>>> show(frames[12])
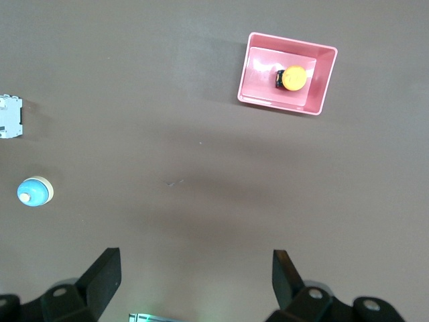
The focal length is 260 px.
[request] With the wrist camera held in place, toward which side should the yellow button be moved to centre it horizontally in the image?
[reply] left
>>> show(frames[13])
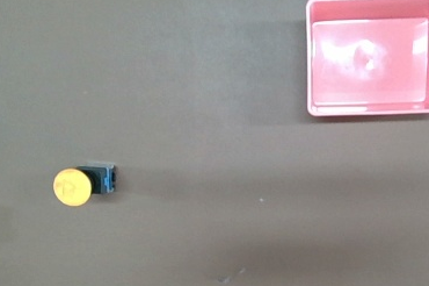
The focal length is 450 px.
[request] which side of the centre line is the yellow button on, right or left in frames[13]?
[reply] left
